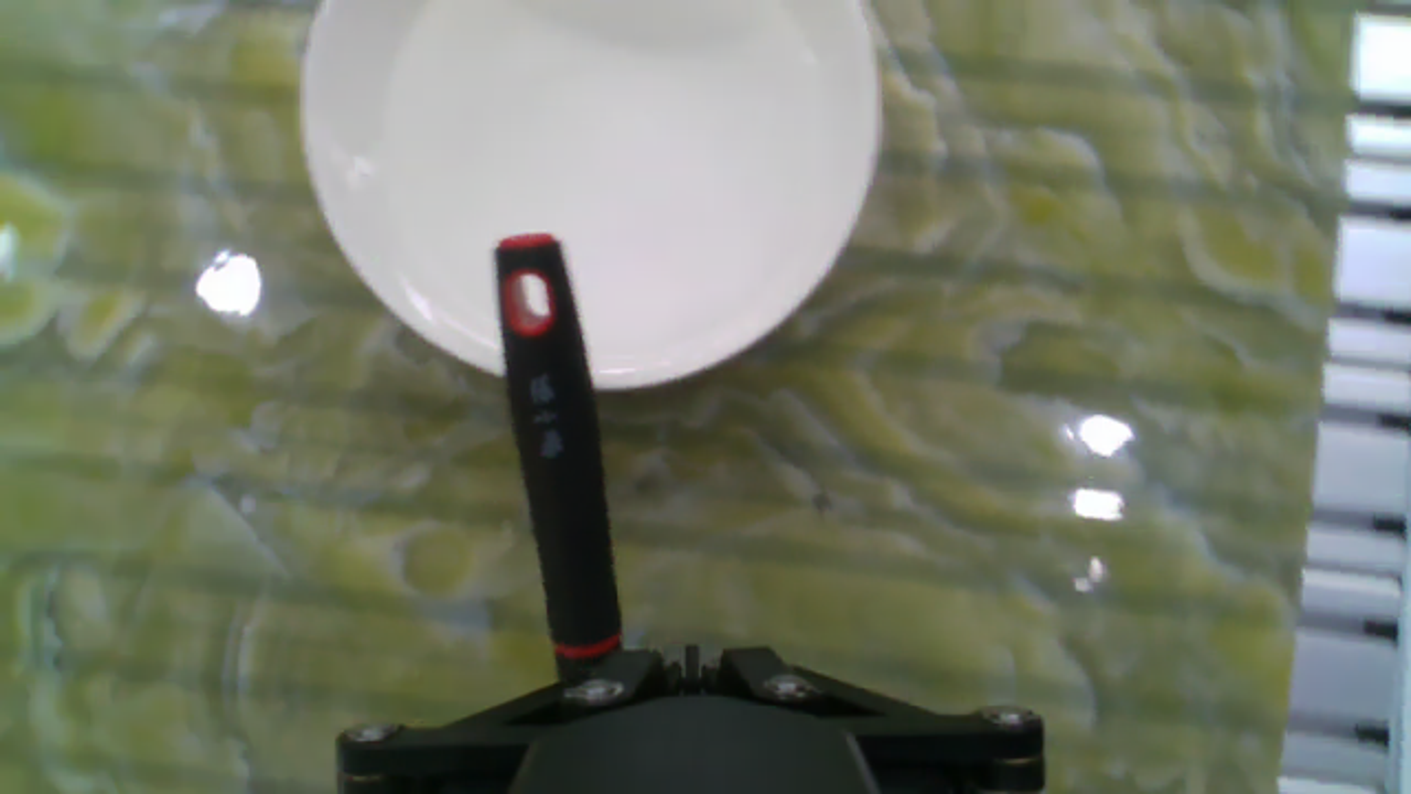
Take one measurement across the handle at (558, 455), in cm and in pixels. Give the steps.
Physical size: about 2.3 cm
Edges: (521, 462), (597, 449)
Apparent size = sqrt((597 - 521)^2 + (462 - 449)^2) = 77 px
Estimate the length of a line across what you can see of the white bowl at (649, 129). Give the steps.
Physical size: about 17.4 cm
Edges: (318, 194), (863, 194)
Apparent size = 863 - 318 = 545 px
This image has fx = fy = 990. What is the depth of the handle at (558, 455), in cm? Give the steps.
Depth = focal length * physical size / apparent size = 990 * 2.3 / 77 = 29.6 cm
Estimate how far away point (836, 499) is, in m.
0.395
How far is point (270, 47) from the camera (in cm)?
40.6
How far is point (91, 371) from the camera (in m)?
0.405
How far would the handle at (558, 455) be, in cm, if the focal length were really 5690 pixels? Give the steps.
Depth = focal length * physical size / apparent size = 5690 * 2.3 / 77 = 170.0 cm
